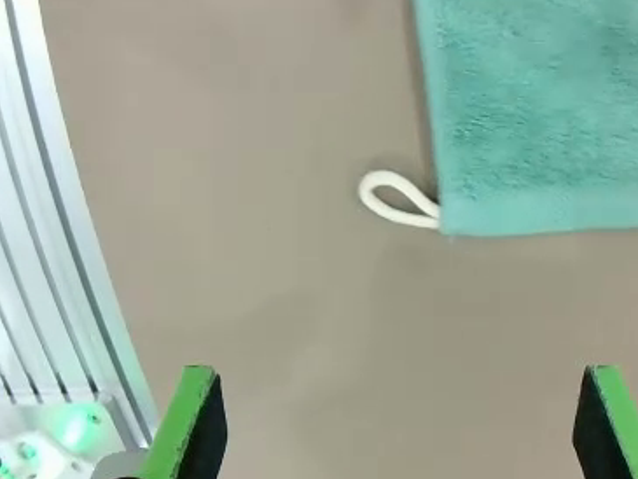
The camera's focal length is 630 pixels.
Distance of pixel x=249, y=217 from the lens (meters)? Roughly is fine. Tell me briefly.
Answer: Relative to the camera, pixel x=249, y=217 sits at a depth of 0.25 meters.
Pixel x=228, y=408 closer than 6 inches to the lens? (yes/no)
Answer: No
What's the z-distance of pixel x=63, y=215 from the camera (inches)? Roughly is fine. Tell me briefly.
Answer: The camera sees pixel x=63, y=215 at a depth of 16 inches.
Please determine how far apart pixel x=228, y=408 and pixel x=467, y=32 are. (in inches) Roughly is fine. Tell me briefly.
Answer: Going straight from pixel x=228, y=408 to pixel x=467, y=32 covers 8 inches.
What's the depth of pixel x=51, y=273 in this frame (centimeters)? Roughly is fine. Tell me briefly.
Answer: From the viewpoint of this photo, pixel x=51, y=273 is 44 centimeters away.
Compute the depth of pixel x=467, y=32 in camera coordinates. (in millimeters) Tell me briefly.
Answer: The estimated depth of pixel x=467, y=32 from the camera is 212 millimeters.
